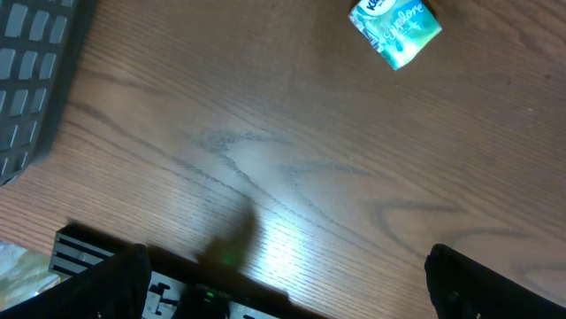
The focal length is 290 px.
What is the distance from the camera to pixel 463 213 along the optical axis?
340 millimetres

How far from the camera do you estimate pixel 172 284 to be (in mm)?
349

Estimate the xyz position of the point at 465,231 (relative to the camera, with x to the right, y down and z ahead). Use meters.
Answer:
(0.219, 0.087, 0.345)

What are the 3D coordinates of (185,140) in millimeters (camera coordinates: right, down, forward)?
(-118, -23, 340)

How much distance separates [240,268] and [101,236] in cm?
18.8

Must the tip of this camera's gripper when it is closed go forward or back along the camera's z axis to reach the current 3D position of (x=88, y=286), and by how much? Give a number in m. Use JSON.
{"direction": "back", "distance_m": 0.025}

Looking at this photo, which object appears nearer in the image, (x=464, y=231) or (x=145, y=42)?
(x=145, y=42)

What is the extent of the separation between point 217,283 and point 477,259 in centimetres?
33.0

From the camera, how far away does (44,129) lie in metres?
0.335

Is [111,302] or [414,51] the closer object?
[111,302]

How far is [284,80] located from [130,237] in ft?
0.923

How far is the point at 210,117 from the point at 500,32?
1.063 feet

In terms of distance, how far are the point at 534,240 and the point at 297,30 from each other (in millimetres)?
373

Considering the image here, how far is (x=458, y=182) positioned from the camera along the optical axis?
0.333 meters

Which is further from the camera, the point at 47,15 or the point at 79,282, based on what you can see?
the point at 47,15

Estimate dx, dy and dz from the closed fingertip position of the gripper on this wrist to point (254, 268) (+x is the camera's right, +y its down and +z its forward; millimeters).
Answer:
(-38, 107, 276)

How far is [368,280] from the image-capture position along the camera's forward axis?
365 millimetres

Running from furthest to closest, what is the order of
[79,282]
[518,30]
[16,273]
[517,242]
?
[16,273], [517,242], [518,30], [79,282]

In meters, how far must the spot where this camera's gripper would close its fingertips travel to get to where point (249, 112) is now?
0.252

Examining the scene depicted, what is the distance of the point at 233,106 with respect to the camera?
0.329m

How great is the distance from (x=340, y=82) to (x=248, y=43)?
0.109m

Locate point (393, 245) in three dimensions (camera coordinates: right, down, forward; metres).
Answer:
(0.134, 0.106, 0.354)

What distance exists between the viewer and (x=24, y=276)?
0.395m

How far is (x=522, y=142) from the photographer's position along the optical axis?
0.319 metres

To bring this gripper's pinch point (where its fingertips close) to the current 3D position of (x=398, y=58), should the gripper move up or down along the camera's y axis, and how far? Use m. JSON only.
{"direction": "up", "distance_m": 0.133}

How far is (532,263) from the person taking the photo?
1.144 ft

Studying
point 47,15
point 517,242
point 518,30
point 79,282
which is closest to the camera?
point 79,282
